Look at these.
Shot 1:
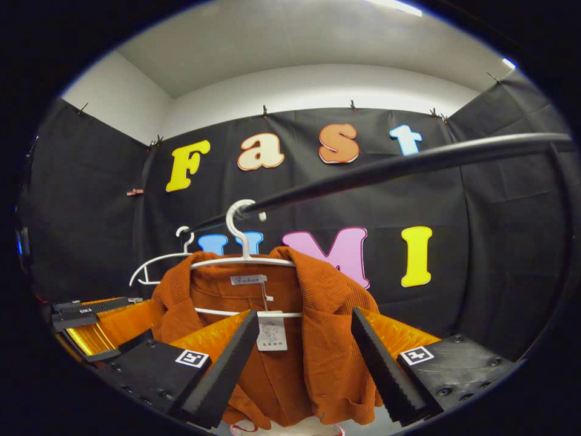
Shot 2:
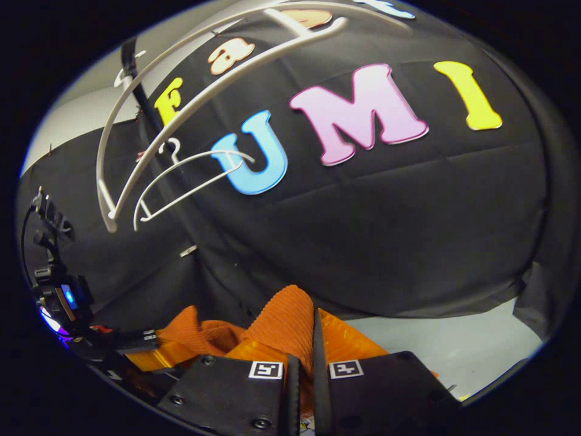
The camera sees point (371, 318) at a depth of 103.4 centimetres.
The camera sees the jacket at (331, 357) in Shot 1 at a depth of 18.9 centimetres.
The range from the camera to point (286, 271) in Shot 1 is 27.2 centimetres.
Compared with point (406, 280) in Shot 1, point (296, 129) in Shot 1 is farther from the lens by 22.4 centimetres.
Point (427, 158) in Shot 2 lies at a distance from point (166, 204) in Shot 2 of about 118.1 centimetres.
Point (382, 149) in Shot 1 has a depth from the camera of 79.6 centimetres.
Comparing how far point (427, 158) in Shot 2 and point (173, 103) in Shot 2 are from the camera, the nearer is point (427, 158) in Shot 2.
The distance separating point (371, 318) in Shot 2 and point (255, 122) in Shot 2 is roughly 138.6 centimetres.
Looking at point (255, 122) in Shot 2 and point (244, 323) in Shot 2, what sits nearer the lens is point (255, 122) in Shot 2.
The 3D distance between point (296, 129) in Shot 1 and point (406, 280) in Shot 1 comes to 95.4 centimetres.
